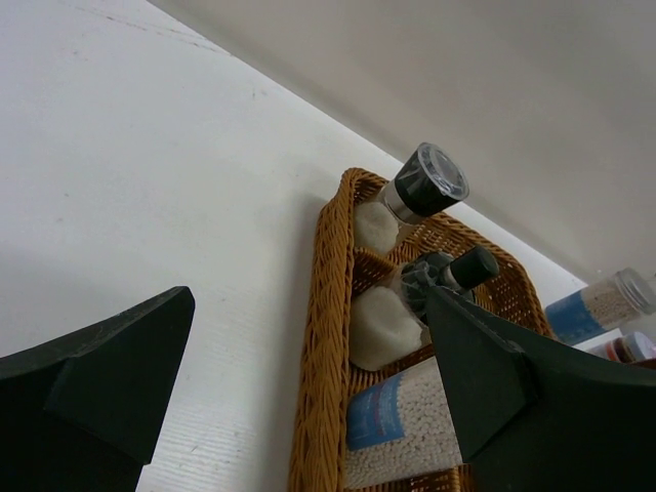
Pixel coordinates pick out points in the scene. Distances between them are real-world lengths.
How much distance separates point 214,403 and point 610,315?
467mm

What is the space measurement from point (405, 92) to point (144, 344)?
574mm

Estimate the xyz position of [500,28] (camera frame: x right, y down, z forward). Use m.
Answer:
(0.234, -0.290, 0.512)

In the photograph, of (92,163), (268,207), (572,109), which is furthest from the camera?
(572,109)

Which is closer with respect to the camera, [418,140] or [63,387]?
[63,387]

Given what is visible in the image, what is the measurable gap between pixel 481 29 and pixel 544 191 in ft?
1.016

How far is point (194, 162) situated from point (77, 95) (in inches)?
4.48

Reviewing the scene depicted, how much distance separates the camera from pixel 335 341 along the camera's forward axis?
28.2 cm

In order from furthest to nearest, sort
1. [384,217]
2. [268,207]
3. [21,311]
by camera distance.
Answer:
1. [268,207]
2. [384,217]
3. [21,311]

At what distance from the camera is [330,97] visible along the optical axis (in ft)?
1.988

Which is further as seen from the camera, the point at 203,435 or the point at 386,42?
the point at 386,42

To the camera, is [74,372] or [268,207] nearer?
[74,372]

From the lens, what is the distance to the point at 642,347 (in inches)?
19.91

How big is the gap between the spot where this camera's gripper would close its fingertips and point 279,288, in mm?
211

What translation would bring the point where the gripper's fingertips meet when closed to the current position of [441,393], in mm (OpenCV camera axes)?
(68, 58, 60)

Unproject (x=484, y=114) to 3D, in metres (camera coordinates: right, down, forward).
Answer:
(0.248, -0.208, 0.600)

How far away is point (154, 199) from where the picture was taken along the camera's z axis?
1.107 ft

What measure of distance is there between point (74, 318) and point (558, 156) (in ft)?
2.264

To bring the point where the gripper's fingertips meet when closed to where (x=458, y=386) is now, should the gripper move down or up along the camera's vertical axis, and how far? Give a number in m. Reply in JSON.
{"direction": "down", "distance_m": 0.023}

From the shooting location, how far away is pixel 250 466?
0.854 ft

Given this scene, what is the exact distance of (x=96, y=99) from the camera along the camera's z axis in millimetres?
364

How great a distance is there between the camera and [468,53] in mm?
539

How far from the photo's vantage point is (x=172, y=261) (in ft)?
1.029

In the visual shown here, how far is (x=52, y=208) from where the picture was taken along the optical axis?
285 mm

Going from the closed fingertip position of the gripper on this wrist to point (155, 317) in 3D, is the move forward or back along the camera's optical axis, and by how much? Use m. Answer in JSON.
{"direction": "back", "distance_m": 0.032}

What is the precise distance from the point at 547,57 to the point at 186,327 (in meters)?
0.598

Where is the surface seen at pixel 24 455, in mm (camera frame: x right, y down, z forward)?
(-51, 35, 68)
